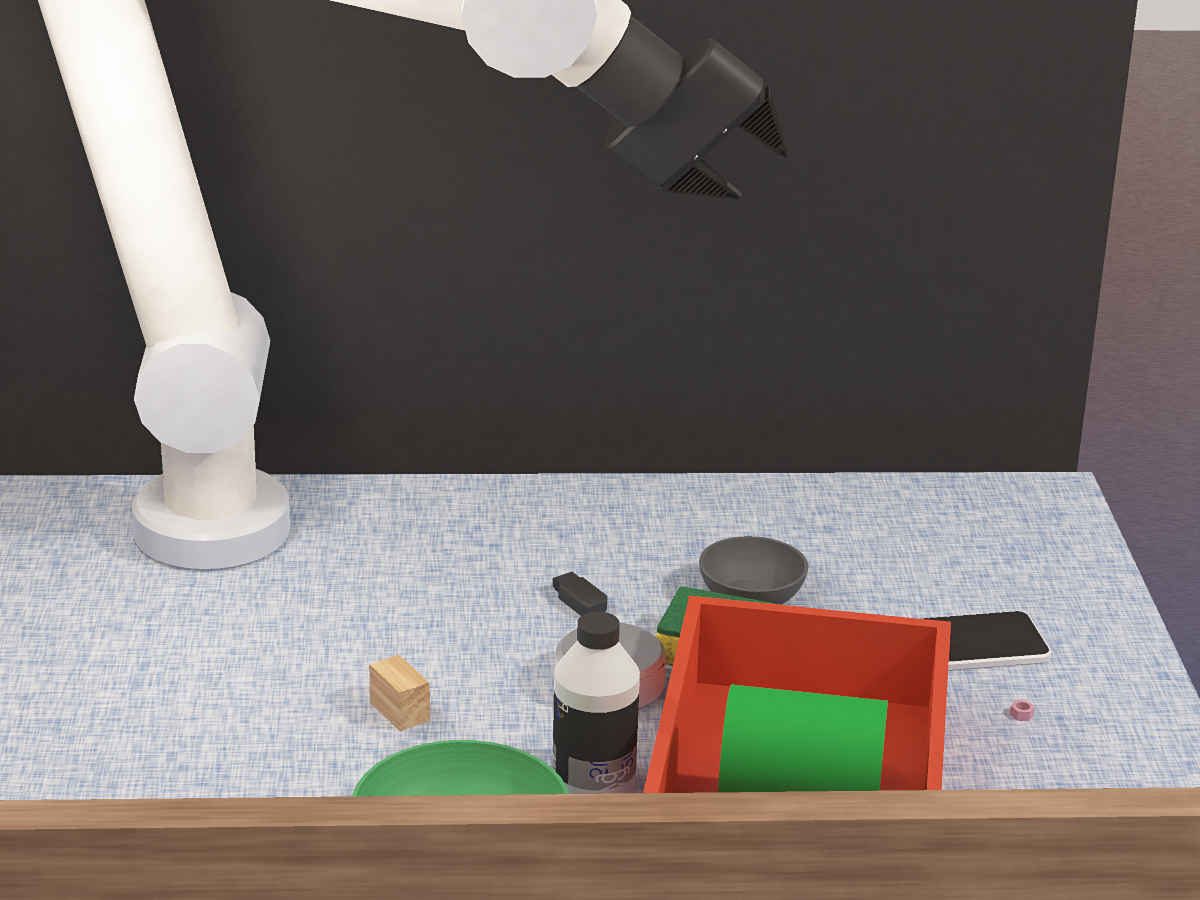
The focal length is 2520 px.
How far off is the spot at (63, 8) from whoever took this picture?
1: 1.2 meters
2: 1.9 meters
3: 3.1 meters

2

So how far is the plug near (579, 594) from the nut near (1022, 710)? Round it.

0.4 meters.

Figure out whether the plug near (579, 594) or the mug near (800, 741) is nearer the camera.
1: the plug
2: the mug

2

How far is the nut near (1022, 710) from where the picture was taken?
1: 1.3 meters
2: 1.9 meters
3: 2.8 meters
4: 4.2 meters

2

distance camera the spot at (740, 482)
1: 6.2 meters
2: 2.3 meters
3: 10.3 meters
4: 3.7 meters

2

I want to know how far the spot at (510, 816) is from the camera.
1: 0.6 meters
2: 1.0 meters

2

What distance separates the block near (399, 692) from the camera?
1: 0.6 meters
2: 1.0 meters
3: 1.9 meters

3

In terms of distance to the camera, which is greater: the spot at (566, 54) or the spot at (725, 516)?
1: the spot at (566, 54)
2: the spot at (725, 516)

2

